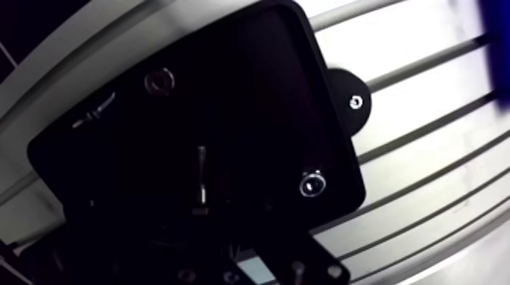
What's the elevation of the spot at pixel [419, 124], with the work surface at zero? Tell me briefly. The spot at pixel [419, 124] is 0.0 inches above the work surface.
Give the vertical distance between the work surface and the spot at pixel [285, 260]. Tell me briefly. Measured up from the work surface, the spot at pixel [285, 260] is at 3.8 inches.
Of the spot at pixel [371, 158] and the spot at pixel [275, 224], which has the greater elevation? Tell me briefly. The one that's higher is the spot at pixel [275, 224].
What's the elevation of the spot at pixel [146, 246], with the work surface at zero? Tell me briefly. Relative to the work surface, the height of the spot at pixel [146, 246] is 3.7 inches.
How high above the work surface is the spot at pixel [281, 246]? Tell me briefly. Relative to the work surface, the height of the spot at pixel [281, 246] is 3.6 inches.
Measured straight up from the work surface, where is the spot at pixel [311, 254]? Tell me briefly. Relative to the work surface, the height of the spot at pixel [311, 254] is 3.8 inches.
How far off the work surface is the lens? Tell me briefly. The lens's height over the work surface is 6.5 inches.
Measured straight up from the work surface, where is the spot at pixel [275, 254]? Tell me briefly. Relative to the work surface, the height of the spot at pixel [275, 254] is 3.6 inches.
